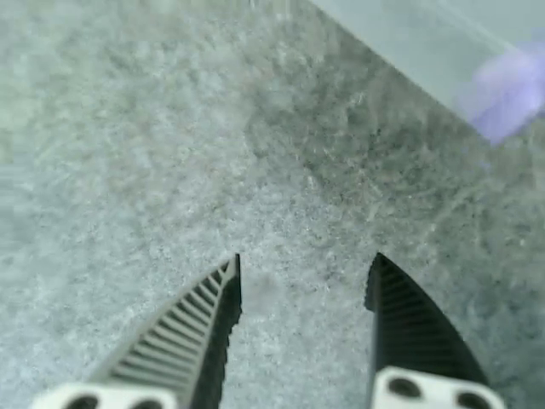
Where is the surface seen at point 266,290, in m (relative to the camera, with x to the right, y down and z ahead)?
(-0.002, 0.042, 0.192)

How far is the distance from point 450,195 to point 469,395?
118 mm

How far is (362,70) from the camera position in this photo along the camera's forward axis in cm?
17.2

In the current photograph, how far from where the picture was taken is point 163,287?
0.199 m

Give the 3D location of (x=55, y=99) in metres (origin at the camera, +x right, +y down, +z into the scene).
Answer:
(-0.107, -0.053, 0.191)

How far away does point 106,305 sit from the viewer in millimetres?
204

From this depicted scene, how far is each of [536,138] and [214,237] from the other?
0.152 m

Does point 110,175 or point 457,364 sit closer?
point 457,364

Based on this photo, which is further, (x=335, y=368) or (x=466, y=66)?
(x=335, y=368)

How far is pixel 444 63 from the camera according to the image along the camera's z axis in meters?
0.167

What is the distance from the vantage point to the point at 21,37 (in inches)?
7.43

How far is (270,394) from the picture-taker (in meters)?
0.199

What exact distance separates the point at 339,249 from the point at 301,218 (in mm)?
24

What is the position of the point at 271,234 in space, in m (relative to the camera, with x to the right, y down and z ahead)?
(0.000, 0.014, 0.188)

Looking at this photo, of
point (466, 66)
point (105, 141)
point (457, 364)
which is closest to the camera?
point (457, 364)

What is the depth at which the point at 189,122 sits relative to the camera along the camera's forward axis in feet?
0.606

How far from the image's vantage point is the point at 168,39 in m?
0.180

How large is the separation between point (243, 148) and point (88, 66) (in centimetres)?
8.5

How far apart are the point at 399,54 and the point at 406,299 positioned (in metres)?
0.115

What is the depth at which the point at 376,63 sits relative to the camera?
17.1cm

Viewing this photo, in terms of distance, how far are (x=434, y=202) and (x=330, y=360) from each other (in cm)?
9.2

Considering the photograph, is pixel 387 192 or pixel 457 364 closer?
pixel 457 364

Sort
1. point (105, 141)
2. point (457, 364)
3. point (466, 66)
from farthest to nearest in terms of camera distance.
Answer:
point (105, 141)
point (466, 66)
point (457, 364)
